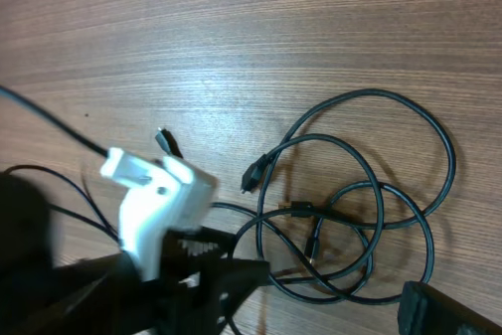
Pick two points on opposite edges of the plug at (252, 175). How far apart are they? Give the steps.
Real span ~ 4.5 cm
Endpoints: (242, 192), (266, 155)
Span in pixels = sqrt((266 - 242)**2 + (192 - 155)**2) = 44 px
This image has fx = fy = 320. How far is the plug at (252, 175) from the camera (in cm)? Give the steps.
Depth = focal length * real span / span in pixels = 320 * 4.5 / 44 = 32.7 cm
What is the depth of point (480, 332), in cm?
6.4
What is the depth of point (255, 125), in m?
0.34
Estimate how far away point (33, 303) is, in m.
0.15
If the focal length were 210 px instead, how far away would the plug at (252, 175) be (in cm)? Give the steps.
Depth = focal length * real span / span in pixels = 210 * 4.5 / 44 = 21.5 cm
